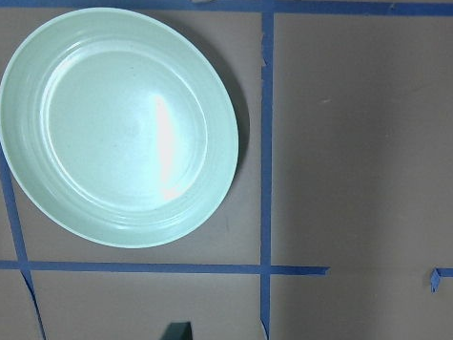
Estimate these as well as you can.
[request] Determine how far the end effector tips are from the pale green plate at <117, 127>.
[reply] 306 millimeters
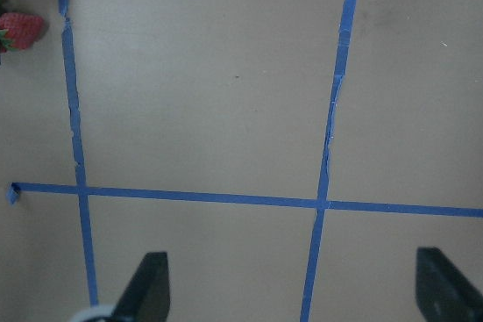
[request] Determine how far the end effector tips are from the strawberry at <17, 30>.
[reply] 303 millimeters
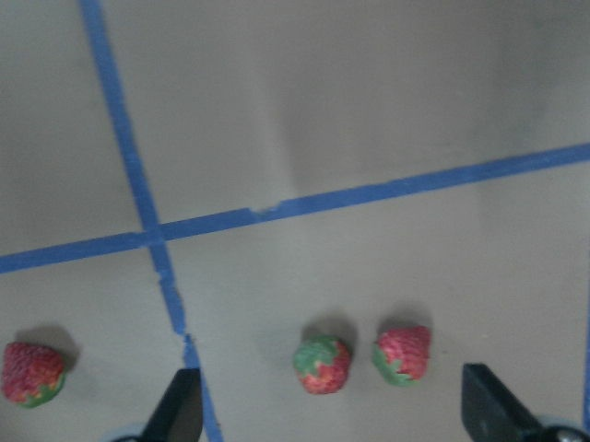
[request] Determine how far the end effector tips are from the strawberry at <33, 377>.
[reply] 173 millimeters
